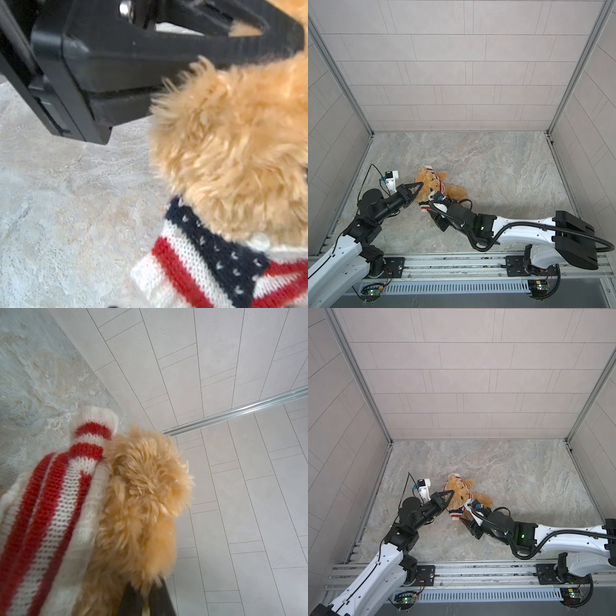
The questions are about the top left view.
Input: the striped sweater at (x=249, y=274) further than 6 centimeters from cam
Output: yes
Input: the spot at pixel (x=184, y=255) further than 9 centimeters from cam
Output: yes
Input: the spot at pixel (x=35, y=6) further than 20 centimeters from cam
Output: no
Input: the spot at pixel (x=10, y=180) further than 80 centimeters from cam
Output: no
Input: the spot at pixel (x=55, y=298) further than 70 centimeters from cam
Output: no
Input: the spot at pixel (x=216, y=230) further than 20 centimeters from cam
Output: no
